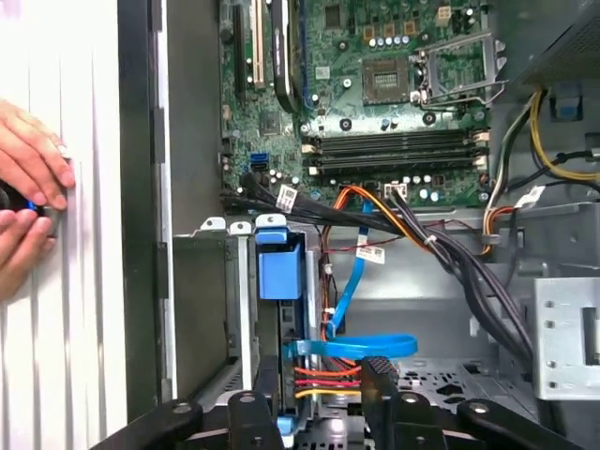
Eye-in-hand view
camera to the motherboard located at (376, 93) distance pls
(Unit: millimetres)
The distance between the lens and the motherboard located at (376, 93) is 342 millimetres.
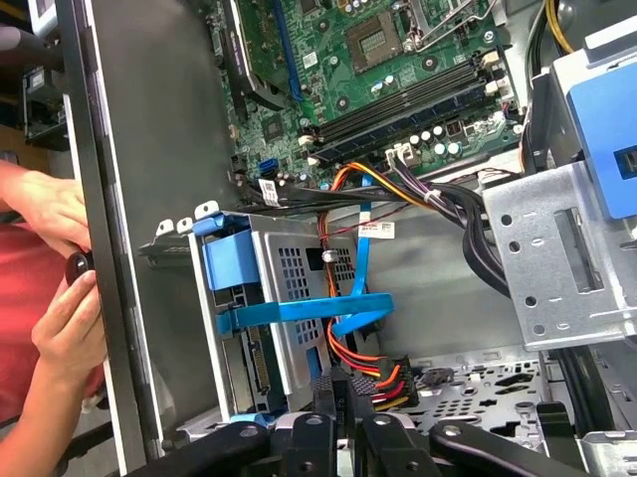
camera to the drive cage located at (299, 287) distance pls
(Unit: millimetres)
The distance between the lens and the drive cage located at (299, 287) is 242 millimetres.
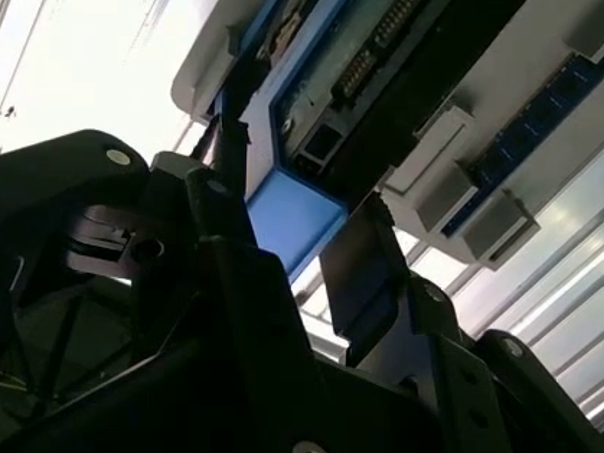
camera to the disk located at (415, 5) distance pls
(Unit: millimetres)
The distance between the lens and the disk located at (415, 5) is 119 millimetres.
